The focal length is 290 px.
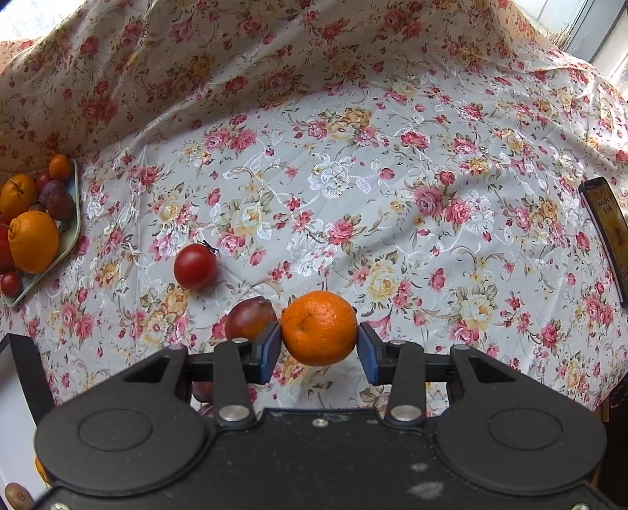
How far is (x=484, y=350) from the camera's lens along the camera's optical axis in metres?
0.20

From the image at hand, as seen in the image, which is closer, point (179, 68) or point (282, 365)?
point (282, 365)

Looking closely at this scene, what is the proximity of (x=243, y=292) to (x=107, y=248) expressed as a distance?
0.494 feet

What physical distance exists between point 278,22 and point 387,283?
10.46 inches

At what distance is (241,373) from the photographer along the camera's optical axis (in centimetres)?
7.3

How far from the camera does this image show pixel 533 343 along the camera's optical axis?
0.640ft

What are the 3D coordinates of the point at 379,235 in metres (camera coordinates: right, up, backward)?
(0.044, 0.016, -0.220)

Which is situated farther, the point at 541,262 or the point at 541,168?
the point at 541,168

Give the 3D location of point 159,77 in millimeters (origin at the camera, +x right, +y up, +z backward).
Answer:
(-167, 183, -224)

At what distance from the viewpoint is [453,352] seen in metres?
0.08

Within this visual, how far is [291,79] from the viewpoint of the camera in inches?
10.91

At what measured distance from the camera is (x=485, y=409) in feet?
0.17

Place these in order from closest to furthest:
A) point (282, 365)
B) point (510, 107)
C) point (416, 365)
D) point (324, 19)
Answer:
point (416, 365), point (282, 365), point (324, 19), point (510, 107)

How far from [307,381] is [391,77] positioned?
325 mm

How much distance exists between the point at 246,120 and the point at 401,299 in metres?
0.23

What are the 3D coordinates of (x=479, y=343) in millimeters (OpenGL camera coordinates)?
(123, -67, -199)

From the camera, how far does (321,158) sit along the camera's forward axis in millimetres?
252

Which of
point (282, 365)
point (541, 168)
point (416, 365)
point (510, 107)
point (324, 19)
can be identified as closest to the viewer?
point (416, 365)

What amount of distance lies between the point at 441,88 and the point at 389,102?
80mm

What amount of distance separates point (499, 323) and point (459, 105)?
0.24 meters

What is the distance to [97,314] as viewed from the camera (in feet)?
0.68

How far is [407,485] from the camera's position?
37 millimetres

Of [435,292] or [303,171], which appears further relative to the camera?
[303,171]
